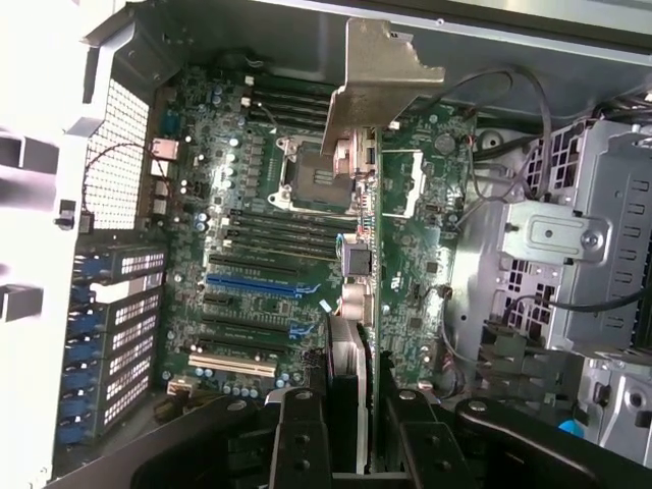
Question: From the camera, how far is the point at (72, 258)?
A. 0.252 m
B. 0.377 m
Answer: A

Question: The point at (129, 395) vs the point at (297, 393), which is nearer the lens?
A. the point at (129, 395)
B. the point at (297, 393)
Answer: B

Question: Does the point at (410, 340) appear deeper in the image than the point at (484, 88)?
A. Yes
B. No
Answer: A

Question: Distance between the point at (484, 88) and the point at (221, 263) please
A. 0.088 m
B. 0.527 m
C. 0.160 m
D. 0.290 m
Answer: D

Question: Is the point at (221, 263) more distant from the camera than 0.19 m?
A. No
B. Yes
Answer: B

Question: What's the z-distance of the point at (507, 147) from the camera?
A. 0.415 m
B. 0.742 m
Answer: A

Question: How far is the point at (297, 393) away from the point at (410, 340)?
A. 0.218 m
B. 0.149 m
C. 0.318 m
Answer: C

